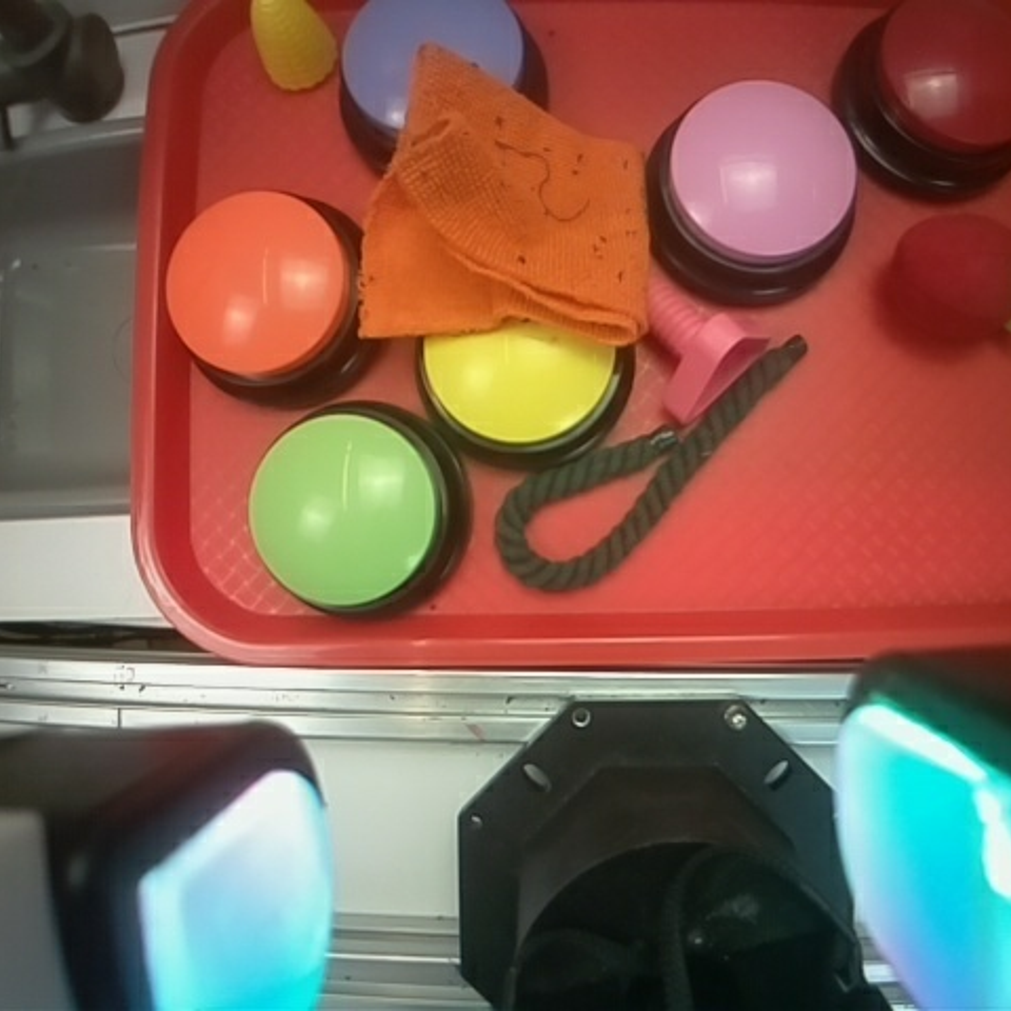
**Suppose wrapping paper unrolled sideways across the frame reached the orange button @ column 260, row 285 first and the pink button @ column 759, row 169 second. Which edge, right or left, did it start at?
A) left B) right**
A

**Turn this picture through a full turn: is the pink toy @ column 702, row 363 then on the right or left of it?
A) left B) right**
B

**In which direction, leftward or rightward from the camera, would a sideways sweep of the pink button @ column 759, row 169 bring it into contact with the purple button @ column 392, row 47?
A) leftward B) rightward**
A

